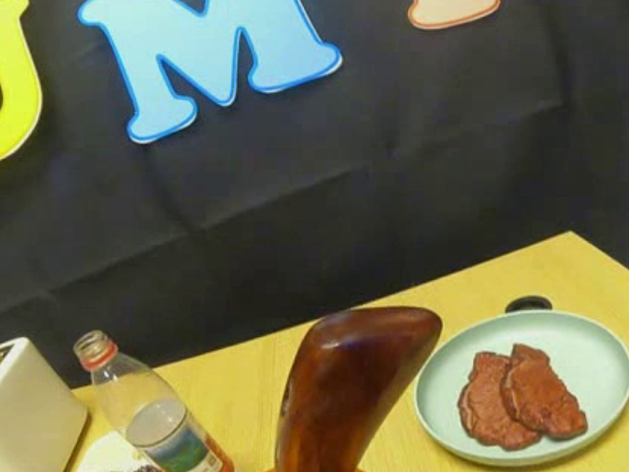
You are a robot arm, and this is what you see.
Next, the distance between pixel (70, 94) and pixel (304, 465). I need it in mm. Return JSON.
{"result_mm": 767}

Pixel (235, 268) farther than pixel (321, 344) by? I need it in mm. Return JSON.
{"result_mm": 676}

Pixel (383, 468) nearer to the lens than pixel (291, 313)? Return JSON.
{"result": true}

Estimate how far from the lens pixel (472, 44) is. I need it in mm. Return JSON.
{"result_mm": 661}

From where this photo was taken, how far away is pixel (70, 94)? I need it in mm. Return JSON.
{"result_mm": 678}

